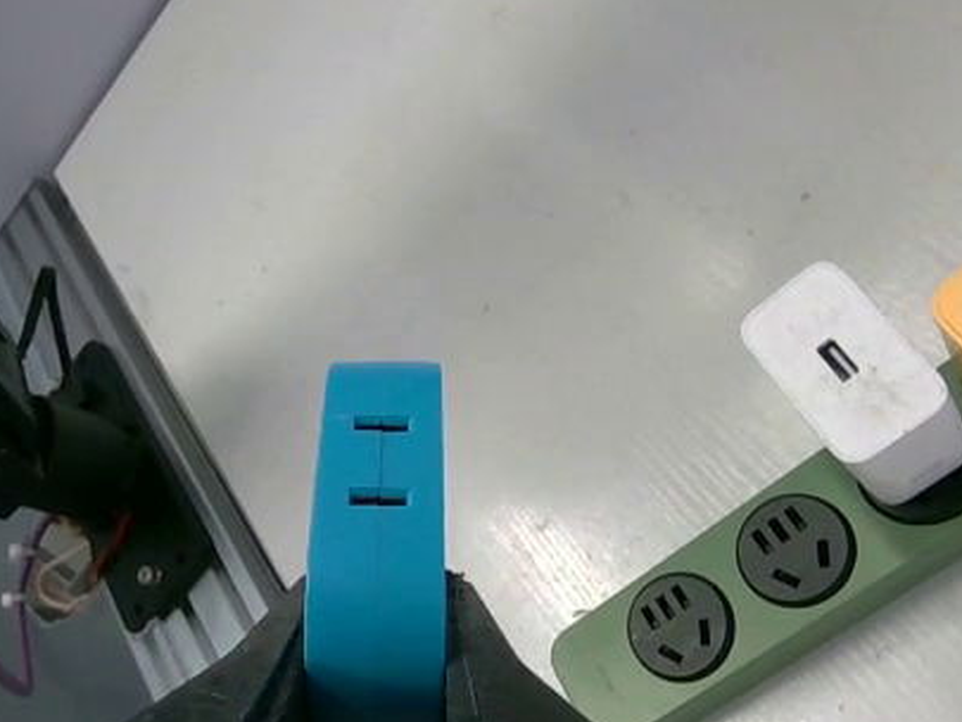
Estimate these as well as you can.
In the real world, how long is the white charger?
Around 71 mm, longest side.

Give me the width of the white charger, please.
Close to 31 mm.

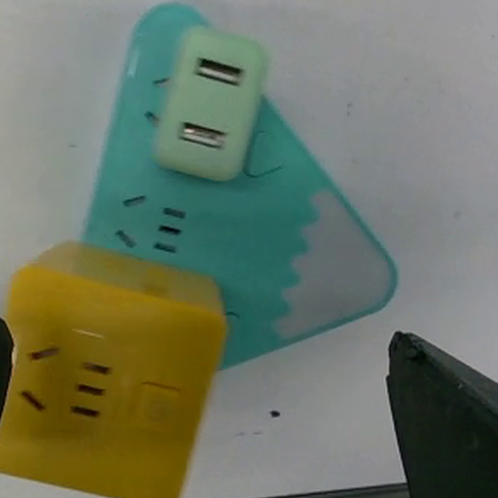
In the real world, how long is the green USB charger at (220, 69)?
Around 39 mm, longest side.

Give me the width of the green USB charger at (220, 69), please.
Close to 25 mm.

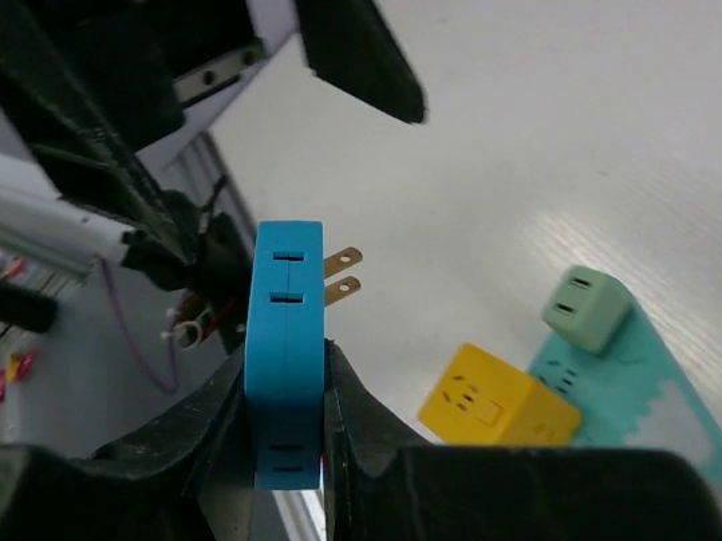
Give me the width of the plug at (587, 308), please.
Close to 43 mm.

